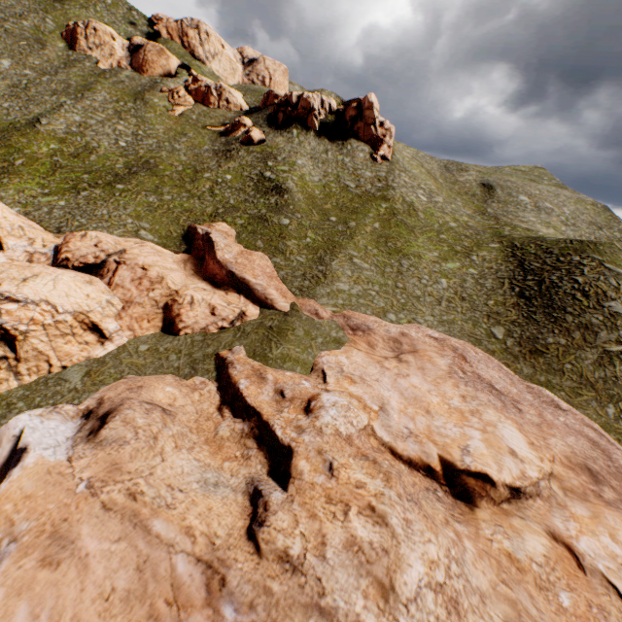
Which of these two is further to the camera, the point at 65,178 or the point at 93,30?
the point at 93,30

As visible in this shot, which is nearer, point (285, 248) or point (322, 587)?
point (322, 587)

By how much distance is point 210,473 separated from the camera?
15234 millimetres

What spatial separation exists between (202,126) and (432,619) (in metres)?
71.2

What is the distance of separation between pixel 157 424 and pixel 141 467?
2.67 metres

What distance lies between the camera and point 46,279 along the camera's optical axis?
23.8m

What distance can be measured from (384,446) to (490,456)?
603 centimetres

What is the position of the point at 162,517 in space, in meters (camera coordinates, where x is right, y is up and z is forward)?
(-5.82, -8.11, 12.22)

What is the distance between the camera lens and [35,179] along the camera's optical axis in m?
41.4

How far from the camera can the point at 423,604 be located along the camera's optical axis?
1103cm

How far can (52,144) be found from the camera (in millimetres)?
46906

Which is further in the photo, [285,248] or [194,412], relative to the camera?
[285,248]

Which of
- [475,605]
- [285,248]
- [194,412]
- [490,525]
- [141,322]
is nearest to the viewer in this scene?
[475,605]

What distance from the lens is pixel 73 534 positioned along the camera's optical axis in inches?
450

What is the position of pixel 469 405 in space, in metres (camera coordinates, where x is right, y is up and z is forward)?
(10.85, -6.47, 21.23)

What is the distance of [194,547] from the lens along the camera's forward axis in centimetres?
1169

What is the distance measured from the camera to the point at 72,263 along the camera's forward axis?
1150 inches

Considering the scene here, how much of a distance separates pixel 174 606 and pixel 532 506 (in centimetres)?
1784

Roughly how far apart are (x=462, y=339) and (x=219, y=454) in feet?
75.9

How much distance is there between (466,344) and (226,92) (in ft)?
231

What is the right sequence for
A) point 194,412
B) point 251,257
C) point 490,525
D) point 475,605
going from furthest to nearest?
point 251,257 > point 194,412 > point 490,525 > point 475,605

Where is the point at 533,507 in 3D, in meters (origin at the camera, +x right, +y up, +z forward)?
(12.04, -10.67, 16.86)

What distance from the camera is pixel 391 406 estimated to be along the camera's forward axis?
66.5 ft
